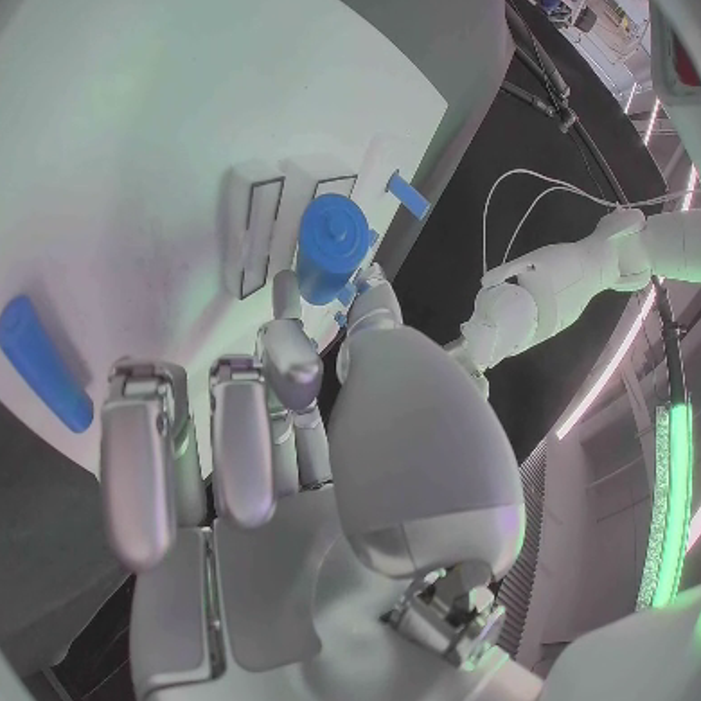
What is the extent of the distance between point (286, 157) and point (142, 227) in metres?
0.069

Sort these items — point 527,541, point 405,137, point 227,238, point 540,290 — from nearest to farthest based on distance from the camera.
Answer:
point 227,238
point 405,137
point 540,290
point 527,541

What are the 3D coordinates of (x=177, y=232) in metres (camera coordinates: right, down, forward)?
(-0.065, -0.036, 0.074)

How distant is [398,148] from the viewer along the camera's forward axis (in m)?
0.191

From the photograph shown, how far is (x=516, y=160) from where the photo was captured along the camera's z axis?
19.51 inches

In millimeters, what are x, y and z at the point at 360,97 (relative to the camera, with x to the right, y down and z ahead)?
(7, -116, 111)

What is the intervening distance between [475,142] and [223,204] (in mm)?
716

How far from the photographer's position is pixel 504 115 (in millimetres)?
450

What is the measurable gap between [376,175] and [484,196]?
1.960ft

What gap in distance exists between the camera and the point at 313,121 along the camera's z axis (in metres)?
0.097

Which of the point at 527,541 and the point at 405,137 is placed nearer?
the point at 405,137

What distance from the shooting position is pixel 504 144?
49.0 cm

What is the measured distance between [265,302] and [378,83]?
14.1 centimetres

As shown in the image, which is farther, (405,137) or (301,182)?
(405,137)

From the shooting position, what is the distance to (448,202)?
0.654 m

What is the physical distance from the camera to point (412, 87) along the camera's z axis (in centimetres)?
14.3

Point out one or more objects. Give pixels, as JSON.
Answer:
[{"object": "round peg", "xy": [335, 243]}]

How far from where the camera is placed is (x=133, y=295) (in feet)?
0.229
